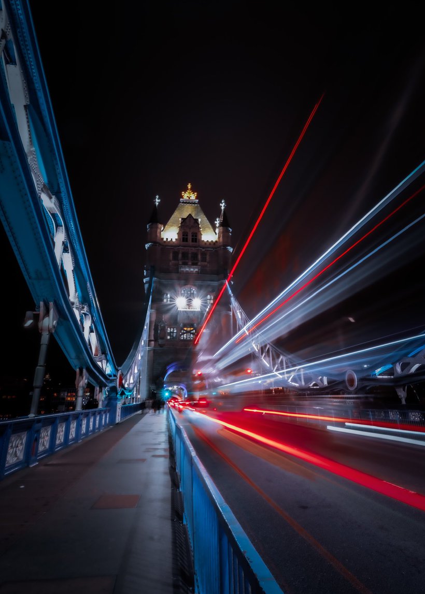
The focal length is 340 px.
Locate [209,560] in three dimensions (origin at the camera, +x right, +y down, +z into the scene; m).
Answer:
(-0.02, 1.86, 2.41)

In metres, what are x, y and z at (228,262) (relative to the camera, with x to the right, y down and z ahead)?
(3.07, -6.54, 64.11)

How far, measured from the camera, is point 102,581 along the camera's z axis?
9.95 ft

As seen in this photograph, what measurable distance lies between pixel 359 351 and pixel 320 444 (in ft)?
45.1

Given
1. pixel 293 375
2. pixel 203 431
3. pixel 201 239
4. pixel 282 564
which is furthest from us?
pixel 201 239

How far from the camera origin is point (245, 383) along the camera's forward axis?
52502 mm

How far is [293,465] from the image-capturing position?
27.7ft

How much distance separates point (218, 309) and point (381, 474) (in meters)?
52.7

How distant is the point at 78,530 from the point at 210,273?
58.9 m

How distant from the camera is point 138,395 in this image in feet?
165

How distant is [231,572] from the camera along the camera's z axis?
1.78 metres

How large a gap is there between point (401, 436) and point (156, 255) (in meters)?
53.8

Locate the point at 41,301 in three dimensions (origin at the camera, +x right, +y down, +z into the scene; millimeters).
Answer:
(-4448, 105, 8880)

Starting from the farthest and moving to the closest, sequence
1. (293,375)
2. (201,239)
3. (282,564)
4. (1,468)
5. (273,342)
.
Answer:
(201,239)
(273,342)
(293,375)
(1,468)
(282,564)

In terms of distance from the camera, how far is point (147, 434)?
15.1 metres

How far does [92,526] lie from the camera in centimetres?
431

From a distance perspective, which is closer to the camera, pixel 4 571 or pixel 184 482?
pixel 4 571

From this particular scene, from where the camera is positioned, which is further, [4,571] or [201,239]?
[201,239]

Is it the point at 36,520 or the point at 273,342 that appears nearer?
the point at 36,520

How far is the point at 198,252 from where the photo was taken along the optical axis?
64079 millimetres

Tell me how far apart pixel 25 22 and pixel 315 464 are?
464 inches

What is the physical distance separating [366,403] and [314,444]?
38.9 ft

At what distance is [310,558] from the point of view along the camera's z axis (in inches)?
145
